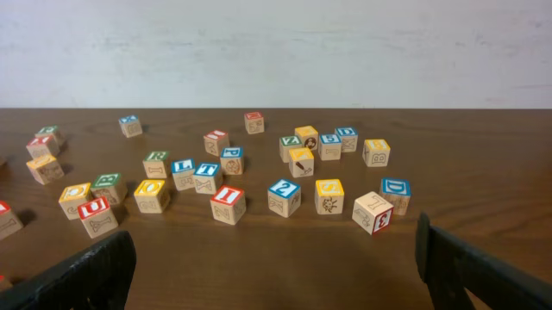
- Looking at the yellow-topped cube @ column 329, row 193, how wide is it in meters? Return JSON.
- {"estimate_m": 0.032}
